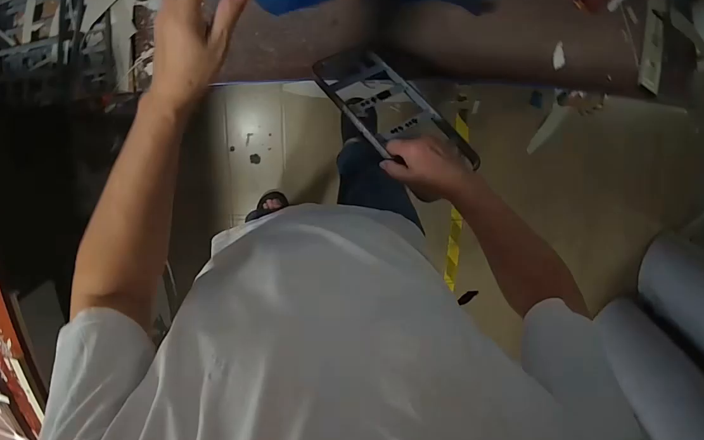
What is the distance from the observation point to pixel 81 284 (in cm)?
28.3

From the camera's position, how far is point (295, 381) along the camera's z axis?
0.666ft

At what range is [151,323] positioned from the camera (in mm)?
327

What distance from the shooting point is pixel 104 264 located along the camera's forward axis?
0.286 m

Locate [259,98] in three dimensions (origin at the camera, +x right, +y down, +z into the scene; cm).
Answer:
(-32.1, -42.8, 129.5)

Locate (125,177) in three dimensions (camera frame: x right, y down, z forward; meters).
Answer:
(-0.198, -0.035, 0.299)

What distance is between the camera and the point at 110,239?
0.289 m

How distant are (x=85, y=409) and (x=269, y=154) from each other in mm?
1228

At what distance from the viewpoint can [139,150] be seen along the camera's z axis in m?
0.303

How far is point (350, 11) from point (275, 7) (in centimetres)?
20.6

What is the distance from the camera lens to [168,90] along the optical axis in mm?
298

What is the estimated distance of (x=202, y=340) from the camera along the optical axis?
0.794ft

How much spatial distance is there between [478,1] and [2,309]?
1.074 metres

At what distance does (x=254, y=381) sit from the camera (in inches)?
8.05

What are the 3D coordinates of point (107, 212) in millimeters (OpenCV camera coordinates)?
(-213, -3, 294)

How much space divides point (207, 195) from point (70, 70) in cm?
74.4
